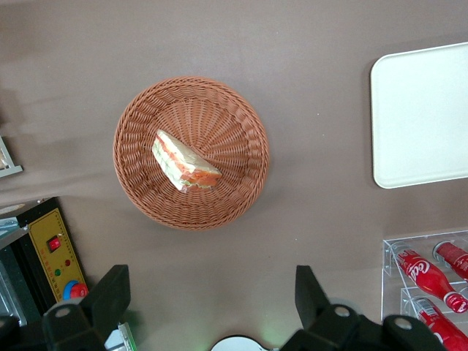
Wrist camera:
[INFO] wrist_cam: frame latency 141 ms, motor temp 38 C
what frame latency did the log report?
141 ms
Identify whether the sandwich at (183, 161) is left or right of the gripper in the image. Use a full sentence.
The side of the gripper that the sandwich at (183, 161) is on is the left.
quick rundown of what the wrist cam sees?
A round wicker basket with a sandwich in it sits on a grey-brown surface, with a white rectangular tray to the upper right. Red bottles lie in a clear container at the lower right, and a black device with a yellow panel is at the lower left. Dark gripper fingers show along the bottom edge.
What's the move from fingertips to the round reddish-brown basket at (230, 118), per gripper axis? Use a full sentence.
To bring the fingertips to the round reddish-brown basket at (230, 118), the gripper must move 4 mm to the right, 105 mm up and 414 mm forward.
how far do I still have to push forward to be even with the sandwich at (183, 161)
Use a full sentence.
Counting only the direction the gripper points, the sandwich at (183, 161) is ahead of the jaw tips by 321 mm.
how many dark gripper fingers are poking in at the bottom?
Two
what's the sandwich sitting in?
A round wicker basket
